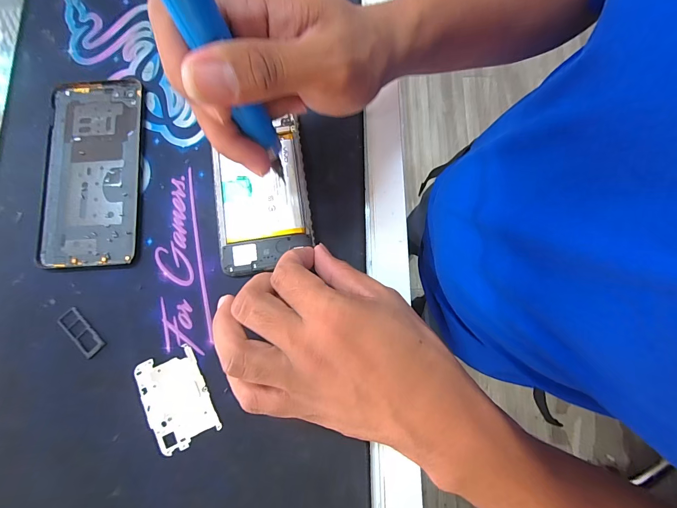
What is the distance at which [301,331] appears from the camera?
18.3cm

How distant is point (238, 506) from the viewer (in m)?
0.233

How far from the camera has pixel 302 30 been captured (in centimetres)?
16.0

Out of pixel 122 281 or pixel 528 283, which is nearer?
pixel 528 283

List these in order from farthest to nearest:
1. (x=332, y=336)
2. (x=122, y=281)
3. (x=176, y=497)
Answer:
1. (x=122, y=281)
2. (x=176, y=497)
3. (x=332, y=336)

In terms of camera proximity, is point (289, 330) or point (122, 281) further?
point (122, 281)

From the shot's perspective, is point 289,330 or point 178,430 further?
point 178,430

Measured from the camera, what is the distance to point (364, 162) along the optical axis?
278 millimetres

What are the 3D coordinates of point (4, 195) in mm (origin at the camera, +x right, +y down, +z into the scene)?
(-265, -46, 274)

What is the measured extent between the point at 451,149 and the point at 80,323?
1.565 meters

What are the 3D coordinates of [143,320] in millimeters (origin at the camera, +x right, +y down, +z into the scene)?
(-145, 49, 256)

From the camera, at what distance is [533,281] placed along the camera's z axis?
0.231m

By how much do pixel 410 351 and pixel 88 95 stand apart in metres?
0.324

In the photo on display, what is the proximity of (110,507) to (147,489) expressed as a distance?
27mm

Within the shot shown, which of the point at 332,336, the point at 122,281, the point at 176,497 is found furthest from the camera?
the point at 122,281

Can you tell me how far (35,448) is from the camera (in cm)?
23.6

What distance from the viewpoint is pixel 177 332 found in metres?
0.254

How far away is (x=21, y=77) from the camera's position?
0.291 meters

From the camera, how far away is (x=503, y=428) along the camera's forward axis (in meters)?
0.189

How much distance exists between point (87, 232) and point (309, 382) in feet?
0.703

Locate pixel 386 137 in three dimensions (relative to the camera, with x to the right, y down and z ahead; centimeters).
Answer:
(4.0, -9.6, 28.4)

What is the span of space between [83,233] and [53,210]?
0.032m

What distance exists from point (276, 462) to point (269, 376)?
0.320 feet
